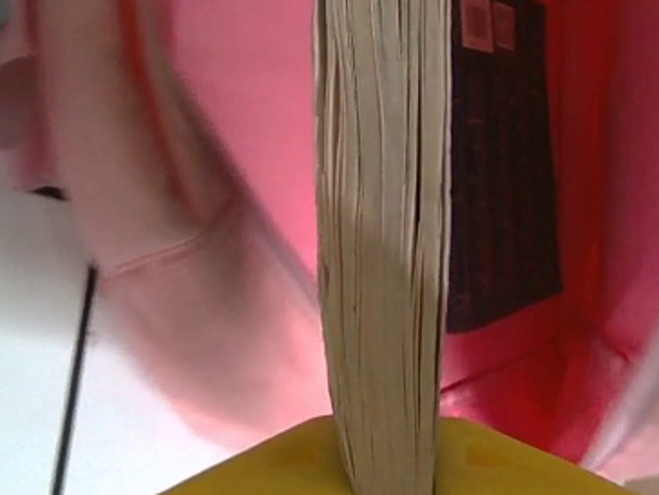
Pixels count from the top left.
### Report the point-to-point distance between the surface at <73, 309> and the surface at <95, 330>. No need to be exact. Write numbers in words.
one centimetre

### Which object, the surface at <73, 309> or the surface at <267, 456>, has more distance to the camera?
the surface at <73, 309>

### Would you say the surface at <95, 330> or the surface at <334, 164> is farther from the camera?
the surface at <95, 330>

